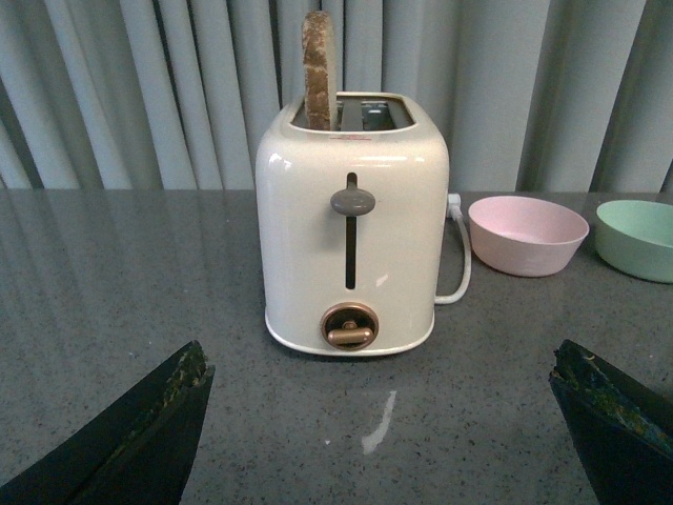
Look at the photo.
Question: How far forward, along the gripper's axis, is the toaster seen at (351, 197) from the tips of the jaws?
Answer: approx. 13.2 cm

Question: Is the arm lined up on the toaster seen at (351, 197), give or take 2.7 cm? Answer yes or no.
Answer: yes

